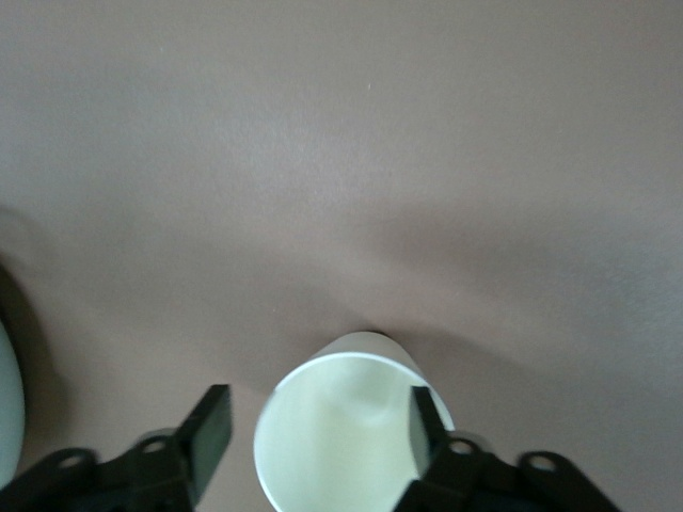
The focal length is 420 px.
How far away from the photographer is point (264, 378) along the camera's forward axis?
0.821 ft

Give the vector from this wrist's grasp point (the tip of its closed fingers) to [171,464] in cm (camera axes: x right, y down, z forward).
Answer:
(-3.3, -1.1, -6.1)

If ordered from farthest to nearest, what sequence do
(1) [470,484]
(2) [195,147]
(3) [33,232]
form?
1. (3) [33,232]
2. (2) [195,147]
3. (1) [470,484]

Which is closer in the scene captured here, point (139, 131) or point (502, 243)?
point (502, 243)

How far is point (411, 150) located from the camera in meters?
0.220

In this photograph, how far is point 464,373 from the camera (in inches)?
9.02

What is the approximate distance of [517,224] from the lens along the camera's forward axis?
8.47 inches

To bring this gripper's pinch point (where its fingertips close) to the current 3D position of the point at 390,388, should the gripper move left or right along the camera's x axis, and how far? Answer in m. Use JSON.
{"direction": "right", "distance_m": 0.036}

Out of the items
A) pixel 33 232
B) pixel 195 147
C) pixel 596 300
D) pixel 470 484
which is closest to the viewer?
pixel 470 484

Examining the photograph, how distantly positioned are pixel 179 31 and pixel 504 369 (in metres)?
0.263

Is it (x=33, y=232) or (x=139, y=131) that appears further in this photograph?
(x=33, y=232)

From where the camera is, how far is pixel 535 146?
8.23 inches

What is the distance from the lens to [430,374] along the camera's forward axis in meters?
0.233

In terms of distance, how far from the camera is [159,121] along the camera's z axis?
242mm

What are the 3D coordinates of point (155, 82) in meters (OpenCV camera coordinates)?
(-0.111, -0.104, 0.239)

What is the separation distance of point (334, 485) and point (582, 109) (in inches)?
8.62

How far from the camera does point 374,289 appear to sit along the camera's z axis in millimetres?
232

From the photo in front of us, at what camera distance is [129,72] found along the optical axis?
0.791 feet

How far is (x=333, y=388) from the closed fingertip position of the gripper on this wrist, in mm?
79

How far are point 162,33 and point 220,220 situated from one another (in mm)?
111

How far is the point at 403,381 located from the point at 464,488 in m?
0.143

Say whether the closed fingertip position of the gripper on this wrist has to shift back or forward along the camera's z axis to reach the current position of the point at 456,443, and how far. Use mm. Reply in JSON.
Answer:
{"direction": "back", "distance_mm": 52}

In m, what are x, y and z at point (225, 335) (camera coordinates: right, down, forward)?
(-0.072, 0.046, 0.251)

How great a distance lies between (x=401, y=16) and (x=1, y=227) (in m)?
0.281

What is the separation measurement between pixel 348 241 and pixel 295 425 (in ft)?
0.326

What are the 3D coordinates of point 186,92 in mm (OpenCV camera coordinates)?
(-91, -97, 237)

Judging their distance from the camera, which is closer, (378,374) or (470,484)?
(470,484)
